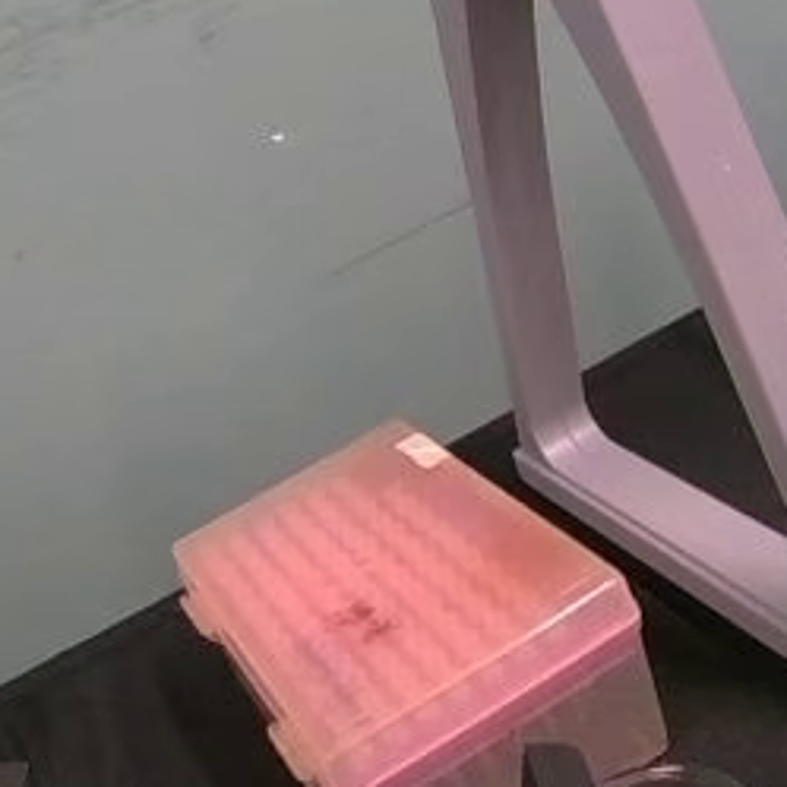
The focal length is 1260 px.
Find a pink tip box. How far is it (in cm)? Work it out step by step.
Pixel: (418, 627)
Edges: (276, 742), (576, 542)
Size in the image = √((576 - 276)² + (742 - 542)²) = 361 px
Physical size ≈ 8.1 cm
Depth = focal length · physical size / size in the image = 1260 · 8.1 / 361 = 28.3 cm
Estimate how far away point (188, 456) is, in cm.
75.4
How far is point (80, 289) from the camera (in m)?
0.70
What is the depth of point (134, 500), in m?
0.75
